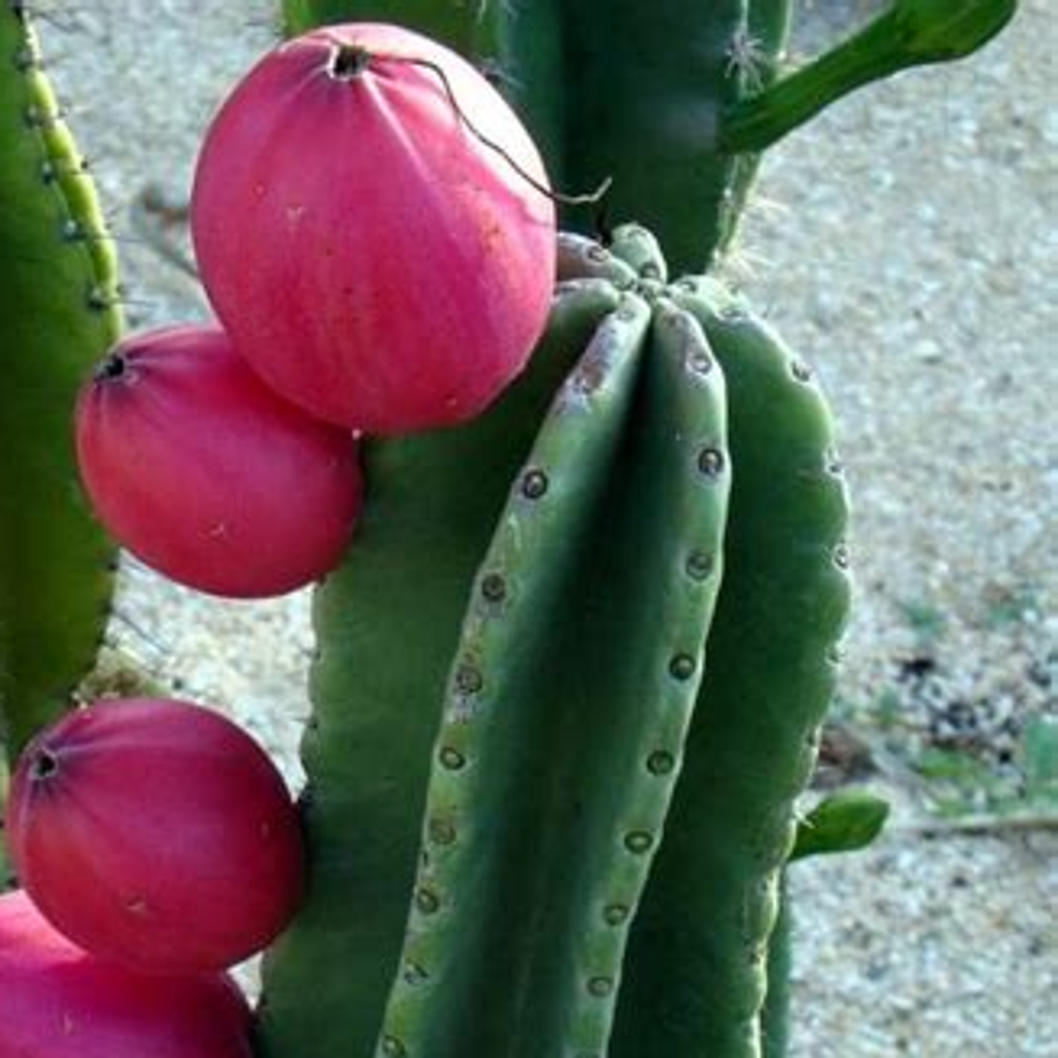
Q1. Need to know the nearer one: the surface at (590, 862) or the surface at (69, 603).
1) the surface at (590, 862) 2) the surface at (69, 603)
A1. 1

Q2. Need to know the nearer one: the surface at (305, 894) or the large pink fruit seen at (373, 228).
1) the large pink fruit seen at (373, 228) 2) the surface at (305, 894)
A2. 1

Q3. How far away does the green cactus stem seen at (742, 732) sit from the point where this was shot?
1) 1703 mm 2) 8047 mm 3) 784 mm 4) 3702 mm
A3. 3

Q4. How far is the surface at (616, 318) from where the picture was taken?
1) 464 mm 2) 740 mm
A4. 2

